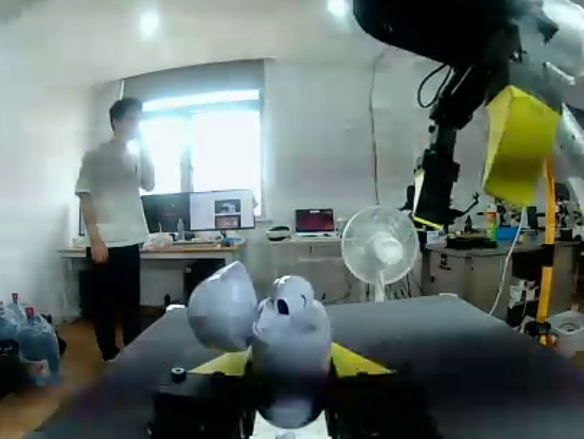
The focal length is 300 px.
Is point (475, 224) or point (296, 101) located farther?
point (296, 101)

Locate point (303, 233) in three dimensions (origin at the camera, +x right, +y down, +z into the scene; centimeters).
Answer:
(9.4, 11.1, 247.1)

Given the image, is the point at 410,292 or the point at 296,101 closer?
the point at 410,292

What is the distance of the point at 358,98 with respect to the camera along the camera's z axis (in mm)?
2787

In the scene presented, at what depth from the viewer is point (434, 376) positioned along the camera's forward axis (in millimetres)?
321

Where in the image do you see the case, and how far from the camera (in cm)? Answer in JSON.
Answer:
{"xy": [268, 329], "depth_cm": 9.1}

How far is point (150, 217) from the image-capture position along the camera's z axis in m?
2.44

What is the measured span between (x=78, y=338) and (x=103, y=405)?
2.33 m

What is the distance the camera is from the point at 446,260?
1536 millimetres

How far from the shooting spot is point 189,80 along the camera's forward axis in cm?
280.2

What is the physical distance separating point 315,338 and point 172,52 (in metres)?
3.08

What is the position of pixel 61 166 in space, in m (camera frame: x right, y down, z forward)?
(-2.158, -0.517, 2.218)

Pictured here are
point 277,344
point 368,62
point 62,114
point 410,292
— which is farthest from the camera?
point 368,62

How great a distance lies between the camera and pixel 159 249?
2.00 meters

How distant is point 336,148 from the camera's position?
9.231 feet

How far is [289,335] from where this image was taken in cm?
8.9

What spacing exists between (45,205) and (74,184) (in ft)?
1.52

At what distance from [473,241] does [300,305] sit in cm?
177.8
